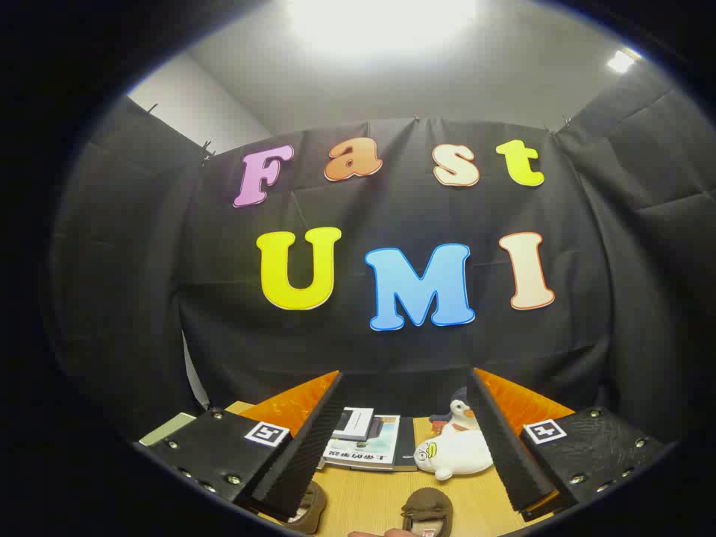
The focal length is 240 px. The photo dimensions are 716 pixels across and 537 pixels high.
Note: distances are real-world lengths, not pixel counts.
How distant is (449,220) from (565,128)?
97.4 cm

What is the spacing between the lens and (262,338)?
857 mm

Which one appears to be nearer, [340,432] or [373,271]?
[340,432]

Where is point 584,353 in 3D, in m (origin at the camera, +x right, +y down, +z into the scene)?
(0.769, 0.345, 0.526)

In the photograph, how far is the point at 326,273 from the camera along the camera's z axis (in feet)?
2.80

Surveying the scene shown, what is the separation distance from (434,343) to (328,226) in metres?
0.60

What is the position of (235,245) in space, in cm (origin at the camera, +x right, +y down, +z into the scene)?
(-53.9, -11.5, 96.9)

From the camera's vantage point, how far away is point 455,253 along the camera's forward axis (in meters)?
0.78

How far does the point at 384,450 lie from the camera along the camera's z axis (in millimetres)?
413

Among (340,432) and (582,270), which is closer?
(340,432)

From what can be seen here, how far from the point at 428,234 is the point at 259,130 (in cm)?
331.9

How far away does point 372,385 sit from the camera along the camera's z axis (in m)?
0.75

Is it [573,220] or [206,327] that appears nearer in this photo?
[573,220]

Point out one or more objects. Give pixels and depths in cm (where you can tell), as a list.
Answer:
- wooden table (371,504)
- white plush duck (456,448): 33.5 cm

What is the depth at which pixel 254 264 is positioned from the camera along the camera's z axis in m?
0.93

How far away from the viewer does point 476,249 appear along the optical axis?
2.509 feet

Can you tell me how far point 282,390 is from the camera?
795 mm

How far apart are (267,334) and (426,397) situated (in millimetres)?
631
